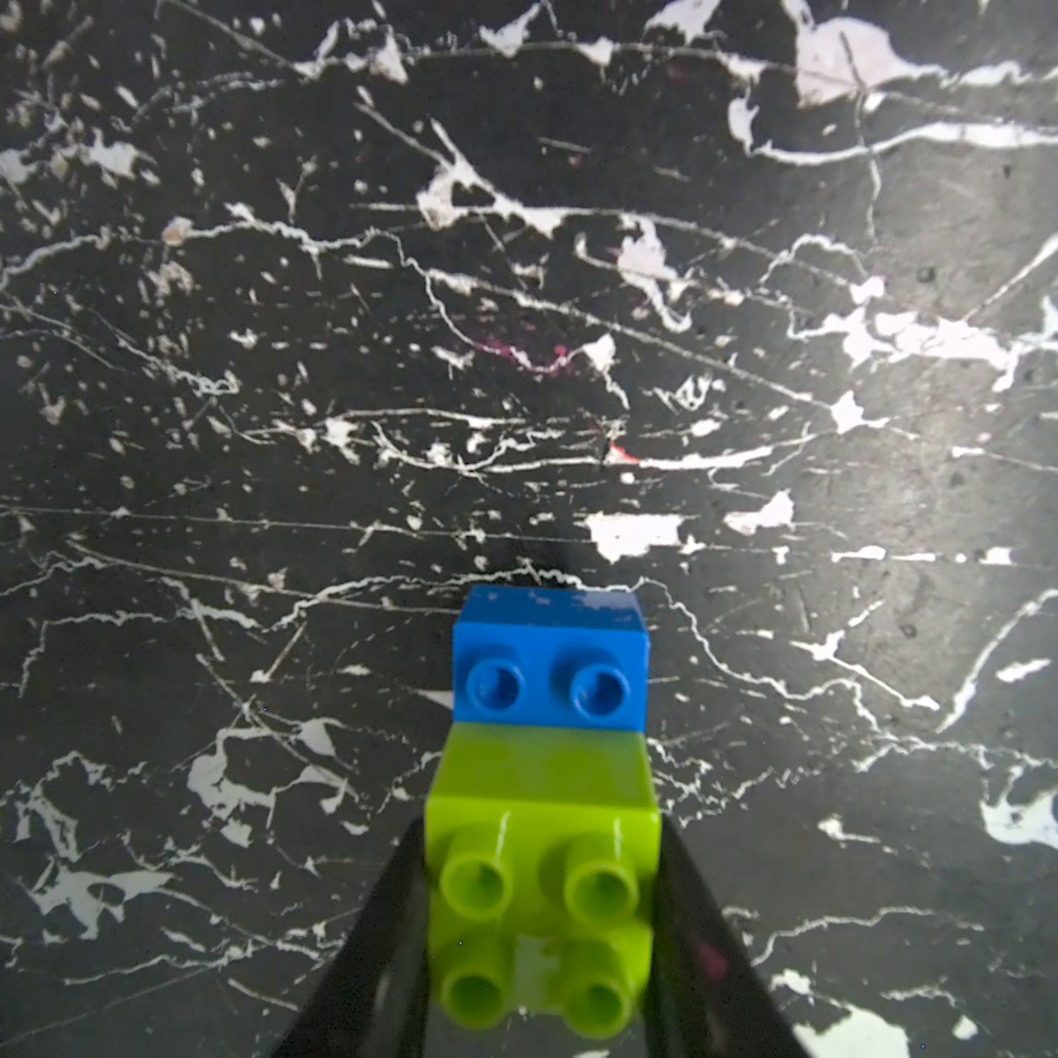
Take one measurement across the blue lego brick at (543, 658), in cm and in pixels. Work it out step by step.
Real span ≈ 3.2 cm
Edges: (453, 655), (648, 662)
Span in pixels = sqrt((648 - 453)^2 + (662 - 655)^2) = 195 px
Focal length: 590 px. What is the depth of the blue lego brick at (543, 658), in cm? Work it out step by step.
Depth = focal length * real span / span in pixels = 590 * 3.2 / 195 = 9.7 cm
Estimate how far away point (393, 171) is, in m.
0.116
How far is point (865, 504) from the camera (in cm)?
12.5
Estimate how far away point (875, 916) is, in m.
0.144
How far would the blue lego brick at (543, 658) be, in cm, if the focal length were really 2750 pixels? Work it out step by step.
Depth = focal length * real span / span in pixels = 2750 * 3.2 / 195 = 45.1 cm
